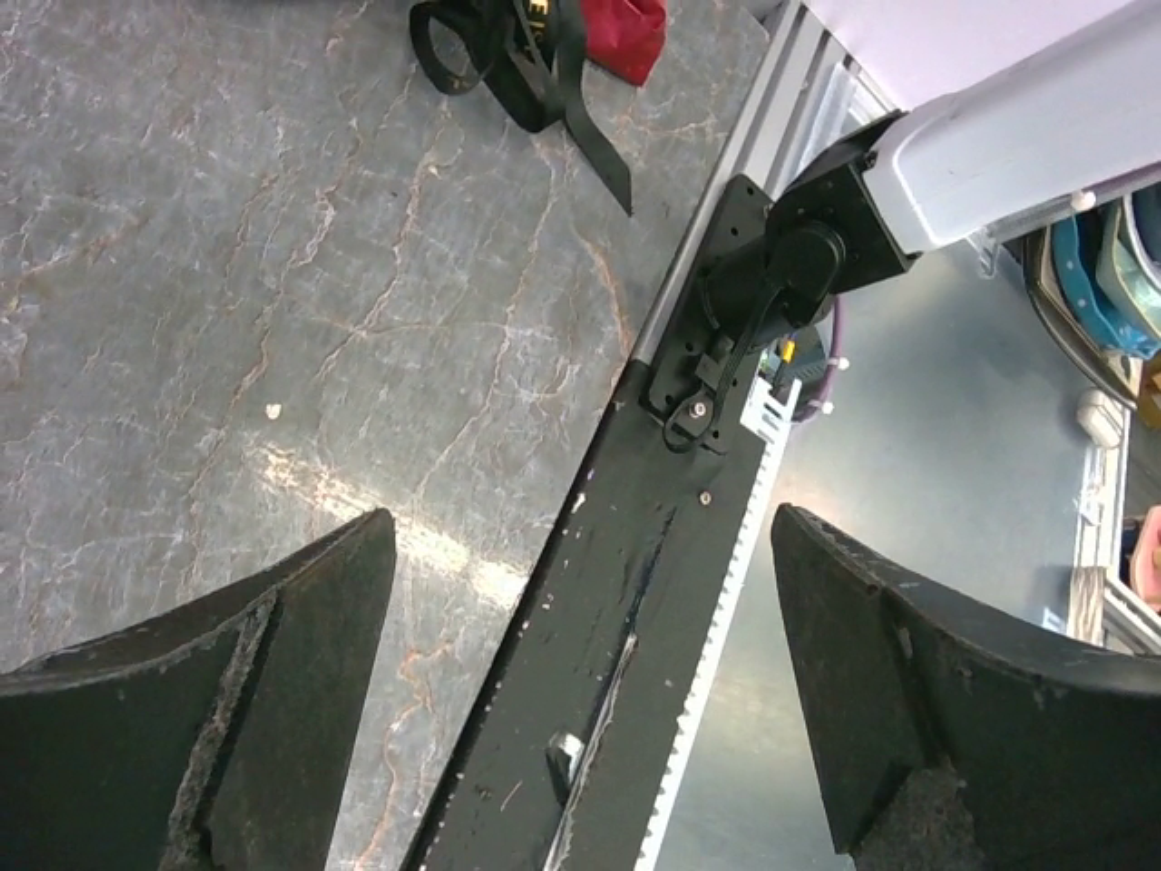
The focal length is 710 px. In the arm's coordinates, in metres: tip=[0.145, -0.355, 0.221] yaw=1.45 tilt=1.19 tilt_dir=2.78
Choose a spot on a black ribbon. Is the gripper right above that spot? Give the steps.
Black ribbon: at (526, 53)
Where the gripper would land: (353, 578)
Gap right in the picture ≈ 0.068 m
Gap up in the picture ≈ 0.294 m
Picture right, in the arm's axes = (cos(yaw), sin(yaw)) = (cos(1.45), sin(1.45)) = (0.121, 0.993)
Picture up, in the arm's axes = (-sin(yaw), cos(yaw)) = (-0.993, 0.121)
Move = gap right · picture right + gap up · picture up = 0.068 · (0.121, 0.993) + 0.294 · (-0.993, 0.121) = (-0.284, 0.103) m
Goal = tip + move = (0.145, -0.355) + (-0.284, 0.103) = (-0.139, -0.252) m
Distance to move = √((-0.284)² + 0.103²) = 0.302 m
Lined up (within 0.02 m)? 0.302 ≥ 0.02, so no
